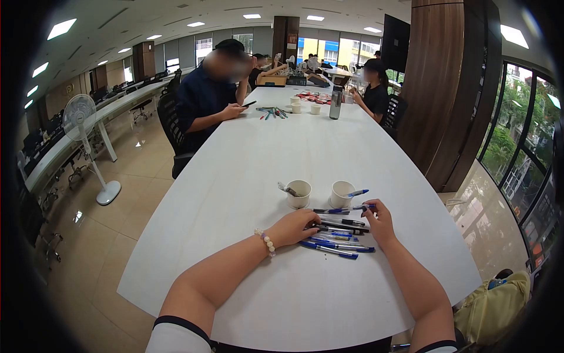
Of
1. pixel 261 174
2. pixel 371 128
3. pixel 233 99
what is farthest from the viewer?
pixel 233 99

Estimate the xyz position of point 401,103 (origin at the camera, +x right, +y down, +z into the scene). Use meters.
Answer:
(1.123, -0.609, 1.508)

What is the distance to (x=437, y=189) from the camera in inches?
56.70

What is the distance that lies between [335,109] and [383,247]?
84.6 centimetres

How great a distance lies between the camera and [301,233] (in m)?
0.384

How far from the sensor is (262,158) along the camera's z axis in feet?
2.205

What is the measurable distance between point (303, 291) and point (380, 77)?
5.155ft

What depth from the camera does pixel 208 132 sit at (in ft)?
3.907

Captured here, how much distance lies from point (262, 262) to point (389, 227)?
302mm

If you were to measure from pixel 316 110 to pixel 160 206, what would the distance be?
3.275 feet

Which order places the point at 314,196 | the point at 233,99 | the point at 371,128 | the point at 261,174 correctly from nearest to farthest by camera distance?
the point at 314,196
the point at 261,174
the point at 371,128
the point at 233,99

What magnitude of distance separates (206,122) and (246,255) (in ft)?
2.762

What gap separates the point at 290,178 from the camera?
596mm

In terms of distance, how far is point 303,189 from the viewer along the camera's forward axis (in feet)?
1.664

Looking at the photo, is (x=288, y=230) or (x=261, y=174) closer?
(x=288, y=230)

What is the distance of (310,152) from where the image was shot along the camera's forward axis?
2.376 ft

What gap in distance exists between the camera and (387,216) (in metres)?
0.374

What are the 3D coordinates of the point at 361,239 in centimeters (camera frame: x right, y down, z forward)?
(17.6, 18.8, 40.0)

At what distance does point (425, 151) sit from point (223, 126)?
5.357 ft

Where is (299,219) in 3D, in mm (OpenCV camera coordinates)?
(20, 124, 386)

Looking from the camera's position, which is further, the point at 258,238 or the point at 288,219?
the point at 288,219

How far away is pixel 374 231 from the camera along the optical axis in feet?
1.219
